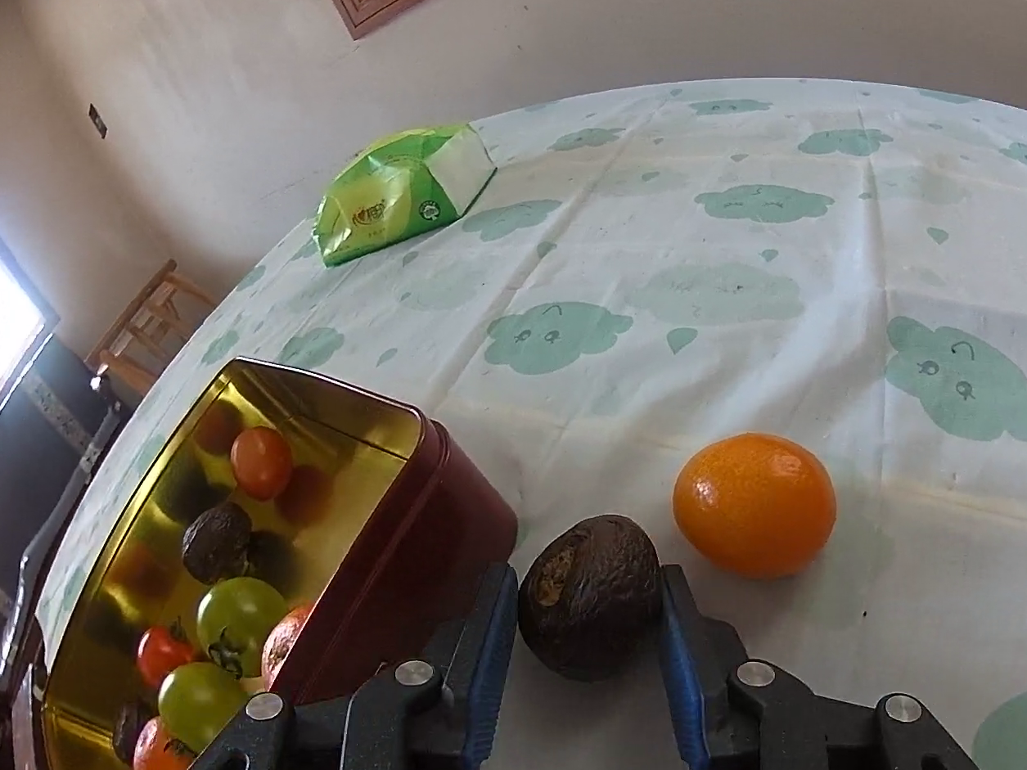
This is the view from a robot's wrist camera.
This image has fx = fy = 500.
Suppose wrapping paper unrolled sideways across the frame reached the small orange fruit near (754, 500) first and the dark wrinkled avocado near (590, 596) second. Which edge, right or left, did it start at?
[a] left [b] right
b
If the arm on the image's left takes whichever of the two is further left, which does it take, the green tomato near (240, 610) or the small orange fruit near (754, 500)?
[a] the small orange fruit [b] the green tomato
b
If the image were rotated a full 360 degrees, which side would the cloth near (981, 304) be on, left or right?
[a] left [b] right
b
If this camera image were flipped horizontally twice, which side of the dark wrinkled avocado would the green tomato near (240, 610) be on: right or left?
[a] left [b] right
a
